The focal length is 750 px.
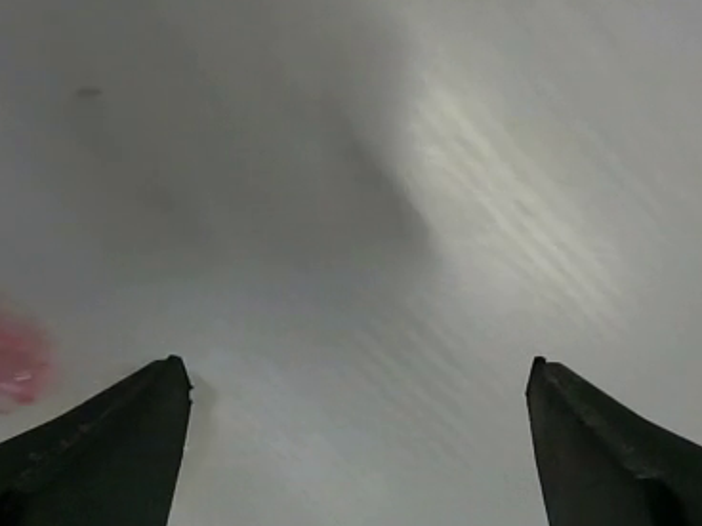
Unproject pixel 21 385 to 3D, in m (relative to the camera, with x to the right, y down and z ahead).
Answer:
(-0.082, 0.031, 0.190)

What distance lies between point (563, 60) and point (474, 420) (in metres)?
0.10

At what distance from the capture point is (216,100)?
0.17 metres

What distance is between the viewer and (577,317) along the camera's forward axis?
0.20 metres

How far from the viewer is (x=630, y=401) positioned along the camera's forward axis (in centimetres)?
21.6

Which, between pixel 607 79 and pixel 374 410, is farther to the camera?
pixel 374 410

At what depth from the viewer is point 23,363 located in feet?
0.62

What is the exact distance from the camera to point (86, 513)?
0.10 metres

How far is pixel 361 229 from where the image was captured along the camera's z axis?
0.19 m

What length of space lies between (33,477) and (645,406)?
179mm

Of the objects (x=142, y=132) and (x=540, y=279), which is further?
(x=540, y=279)

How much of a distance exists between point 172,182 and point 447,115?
6.8cm

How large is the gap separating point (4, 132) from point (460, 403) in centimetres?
13.3

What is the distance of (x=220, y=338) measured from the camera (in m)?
0.19

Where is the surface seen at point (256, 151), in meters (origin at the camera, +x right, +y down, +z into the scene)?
(-0.022, -0.026, 0.180)

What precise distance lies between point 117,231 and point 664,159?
140 mm

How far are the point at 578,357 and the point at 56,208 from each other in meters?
0.14

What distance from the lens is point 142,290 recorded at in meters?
0.19

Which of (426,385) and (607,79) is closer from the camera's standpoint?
(607,79)

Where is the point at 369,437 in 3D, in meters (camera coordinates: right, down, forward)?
(0.005, 0.049, 0.208)

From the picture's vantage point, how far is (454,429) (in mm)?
211
